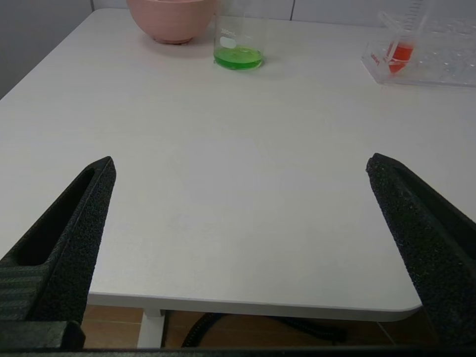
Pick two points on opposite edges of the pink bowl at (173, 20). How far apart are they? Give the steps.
Physical size ≈ 11.5 cm
Edge pixels: (135, 22), (209, 22)
Size in pixels = 209 − 135 = 74 px
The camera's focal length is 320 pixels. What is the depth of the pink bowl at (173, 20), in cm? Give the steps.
Distance from the camera = focal length × physical size ÷ size in pixels = 320 × 11.5 ÷ 74 = 49.7 cm
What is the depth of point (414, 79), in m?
0.46
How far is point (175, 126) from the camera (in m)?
0.36
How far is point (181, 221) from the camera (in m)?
0.26
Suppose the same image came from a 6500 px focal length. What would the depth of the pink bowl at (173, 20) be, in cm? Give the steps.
Distance from the camera = focal length × physical size ÷ size in pixels = 6500 × 11.5 ÷ 74 = 1010.1 cm
